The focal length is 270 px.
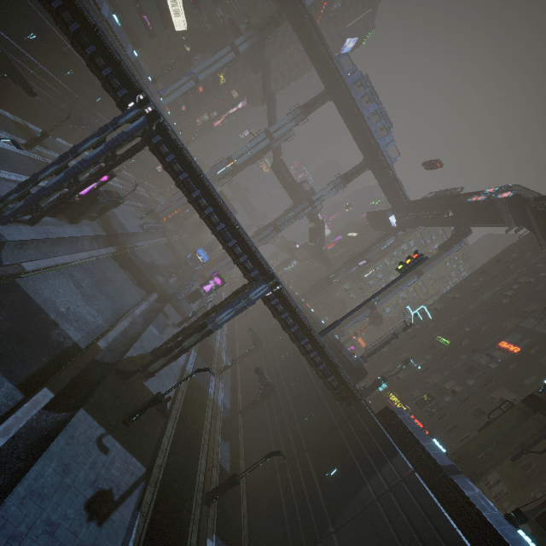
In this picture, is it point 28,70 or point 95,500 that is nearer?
point 95,500

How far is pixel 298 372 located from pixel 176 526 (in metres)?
19.2

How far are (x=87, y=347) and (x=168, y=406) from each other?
7.03 m

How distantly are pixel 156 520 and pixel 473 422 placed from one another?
2906 centimetres

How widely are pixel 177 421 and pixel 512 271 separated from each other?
4858cm

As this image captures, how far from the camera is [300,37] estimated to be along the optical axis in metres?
48.8

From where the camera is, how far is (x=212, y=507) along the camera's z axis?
17.6 metres

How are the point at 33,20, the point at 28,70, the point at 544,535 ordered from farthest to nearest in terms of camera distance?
the point at 28,70, the point at 33,20, the point at 544,535

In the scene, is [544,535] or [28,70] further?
[28,70]

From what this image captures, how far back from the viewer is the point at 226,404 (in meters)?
29.0

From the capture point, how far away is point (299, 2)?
147 feet

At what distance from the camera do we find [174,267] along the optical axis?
48562mm

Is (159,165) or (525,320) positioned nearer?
(525,320)

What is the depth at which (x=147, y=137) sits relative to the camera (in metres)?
17.5

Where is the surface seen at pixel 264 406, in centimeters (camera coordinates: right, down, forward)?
(-88, 1452, 2969)

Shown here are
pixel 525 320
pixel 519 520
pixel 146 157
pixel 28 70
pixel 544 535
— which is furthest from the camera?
pixel 146 157

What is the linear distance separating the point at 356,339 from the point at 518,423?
2221 inches

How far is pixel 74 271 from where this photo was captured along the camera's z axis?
73.5ft

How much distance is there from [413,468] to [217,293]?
5020 centimetres

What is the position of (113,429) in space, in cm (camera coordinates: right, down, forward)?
(-861, 847, 1477)

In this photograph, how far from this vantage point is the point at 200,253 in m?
49.4

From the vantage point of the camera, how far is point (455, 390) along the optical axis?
29391 millimetres

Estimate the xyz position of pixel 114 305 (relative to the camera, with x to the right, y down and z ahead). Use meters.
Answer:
(-14.15, 2.94, 24.41)
